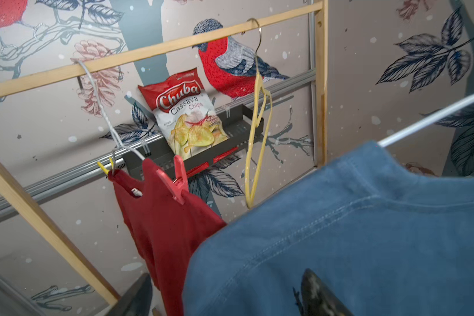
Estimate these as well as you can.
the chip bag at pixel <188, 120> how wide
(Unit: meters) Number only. 0.162
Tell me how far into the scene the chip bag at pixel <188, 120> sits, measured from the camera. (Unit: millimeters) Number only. 524
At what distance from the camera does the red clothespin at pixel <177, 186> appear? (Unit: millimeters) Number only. 204
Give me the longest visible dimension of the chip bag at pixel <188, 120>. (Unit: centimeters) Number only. 23.1
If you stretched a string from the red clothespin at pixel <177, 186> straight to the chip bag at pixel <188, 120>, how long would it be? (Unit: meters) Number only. 0.352
